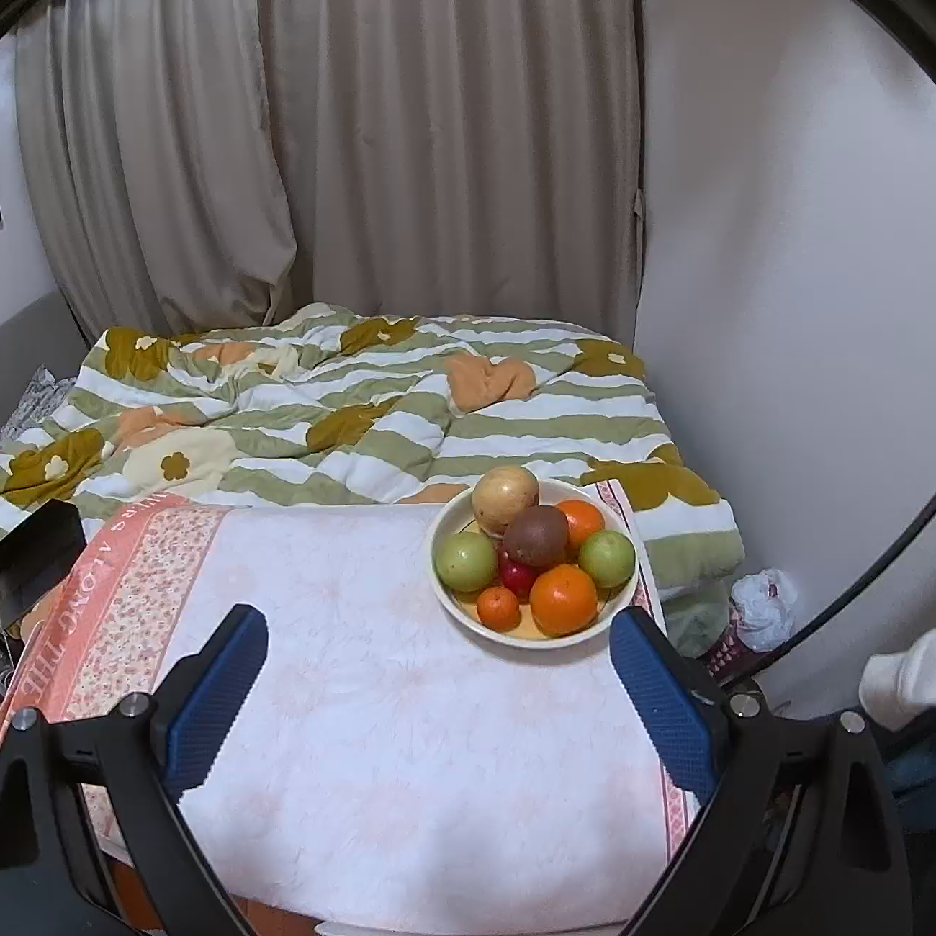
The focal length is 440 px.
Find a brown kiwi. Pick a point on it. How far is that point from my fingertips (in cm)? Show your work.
Where the fingertips would meet: pixel (438, 613), depth ~ 12.9 cm
Brown kiwi: pixel (535, 534), depth ~ 36.0 cm
Forward = object depth - fingertip depth = 36.0 - 12.9 = 23.1 cm
Right of the fingertips ~ 8.2 cm
Down from the fingertips ~ -0.1 cm
Total distance = sqrt(forward**2 + right**2 + down**2) = sqrt(23.1**2 + 8.2**2 + (-0.1)**2) = 24.5 cm
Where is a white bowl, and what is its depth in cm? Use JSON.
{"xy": [455, 515], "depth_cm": 44.7}
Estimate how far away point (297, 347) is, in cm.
116.6
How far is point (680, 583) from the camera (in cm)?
56.4
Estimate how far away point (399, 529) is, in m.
0.469
